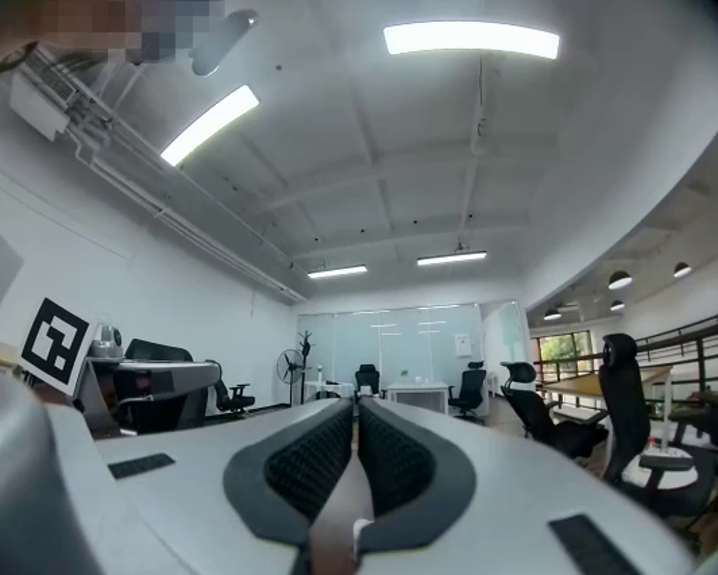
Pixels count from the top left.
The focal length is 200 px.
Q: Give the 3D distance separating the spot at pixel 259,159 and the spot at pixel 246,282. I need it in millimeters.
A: 2391 mm
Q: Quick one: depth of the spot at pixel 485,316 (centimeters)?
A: 406.4 cm
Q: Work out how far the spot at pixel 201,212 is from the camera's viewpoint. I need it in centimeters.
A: 285.2 cm
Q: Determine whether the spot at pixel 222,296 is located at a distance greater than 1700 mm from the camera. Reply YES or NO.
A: YES
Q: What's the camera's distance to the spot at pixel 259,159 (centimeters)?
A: 252.9 cm
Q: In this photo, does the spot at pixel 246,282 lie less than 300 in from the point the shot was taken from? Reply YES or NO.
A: YES
